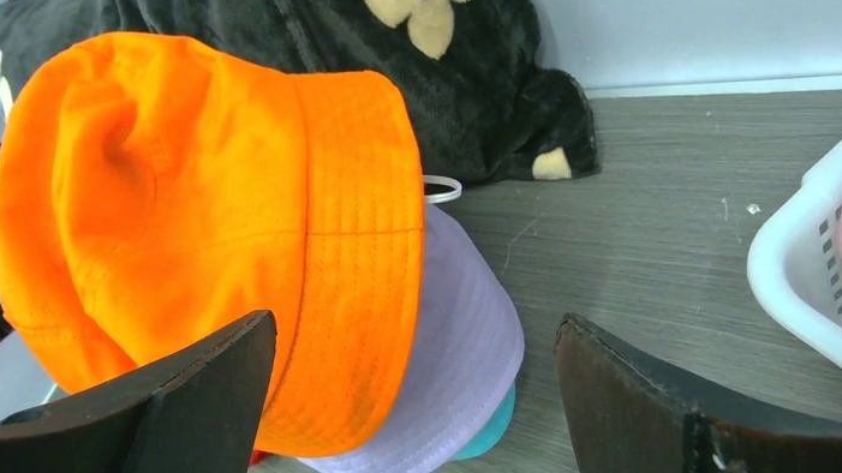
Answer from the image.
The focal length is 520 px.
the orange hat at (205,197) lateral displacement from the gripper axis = 9 centimeters left
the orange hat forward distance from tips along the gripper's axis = 9 centimeters
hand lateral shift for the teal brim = 4 centimeters right
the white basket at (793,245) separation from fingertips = 19 centimeters
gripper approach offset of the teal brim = 3 centimeters
